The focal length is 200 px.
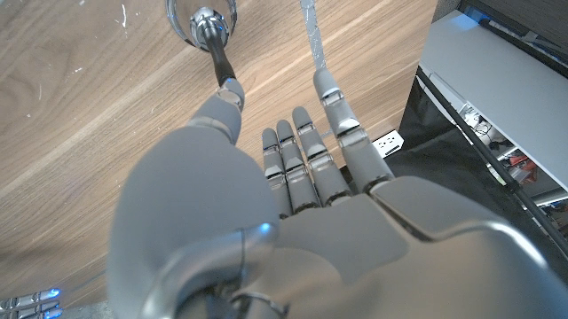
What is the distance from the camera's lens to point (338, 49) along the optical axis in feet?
1.109

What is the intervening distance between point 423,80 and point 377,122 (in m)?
0.309

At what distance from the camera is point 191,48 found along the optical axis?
252 mm

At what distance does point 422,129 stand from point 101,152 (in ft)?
2.879

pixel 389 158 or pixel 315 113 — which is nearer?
pixel 315 113

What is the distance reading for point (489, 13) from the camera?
54.22 inches

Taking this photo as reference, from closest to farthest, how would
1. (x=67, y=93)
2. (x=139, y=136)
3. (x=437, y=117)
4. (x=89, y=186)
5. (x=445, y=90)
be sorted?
(x=67, y=93)
(x=139, y=136)
(x=89, y=186)
(x=437, y=117)
(x=445, y=90)

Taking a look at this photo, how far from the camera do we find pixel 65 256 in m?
0.514

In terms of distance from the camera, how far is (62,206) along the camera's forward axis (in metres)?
0.378

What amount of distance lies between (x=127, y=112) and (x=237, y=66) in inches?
6.68

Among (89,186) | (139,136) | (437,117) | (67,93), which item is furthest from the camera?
(437,117)

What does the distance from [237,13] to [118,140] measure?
0.256 metres

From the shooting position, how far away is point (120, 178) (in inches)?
14.91

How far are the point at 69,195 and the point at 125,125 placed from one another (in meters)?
0.197

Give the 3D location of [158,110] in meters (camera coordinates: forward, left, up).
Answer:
(0.300, 0.184, 0.076)

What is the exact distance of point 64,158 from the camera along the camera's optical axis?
0.992 feet

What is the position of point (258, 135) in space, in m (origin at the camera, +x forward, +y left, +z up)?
(0.433, 0.046, 0.060)

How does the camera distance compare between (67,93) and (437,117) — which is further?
(437,117)

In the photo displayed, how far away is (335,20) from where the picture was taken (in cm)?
29.7

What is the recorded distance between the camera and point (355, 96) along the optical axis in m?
0.454

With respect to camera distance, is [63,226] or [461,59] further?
[461,59]

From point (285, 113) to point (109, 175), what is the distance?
1.144ft

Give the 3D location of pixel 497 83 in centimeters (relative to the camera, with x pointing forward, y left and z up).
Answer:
(127.7, -140.9, 48.3)
